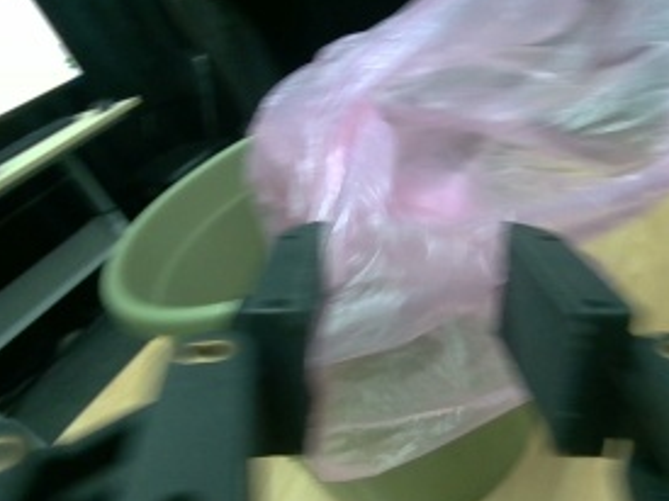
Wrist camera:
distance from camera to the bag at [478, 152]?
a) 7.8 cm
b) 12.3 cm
b
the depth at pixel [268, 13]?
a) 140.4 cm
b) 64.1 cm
a
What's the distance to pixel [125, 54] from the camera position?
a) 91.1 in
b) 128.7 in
a
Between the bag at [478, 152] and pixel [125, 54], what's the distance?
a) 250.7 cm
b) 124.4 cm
a
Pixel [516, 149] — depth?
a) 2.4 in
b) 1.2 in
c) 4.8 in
c
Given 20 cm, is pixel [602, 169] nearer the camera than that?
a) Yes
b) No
a
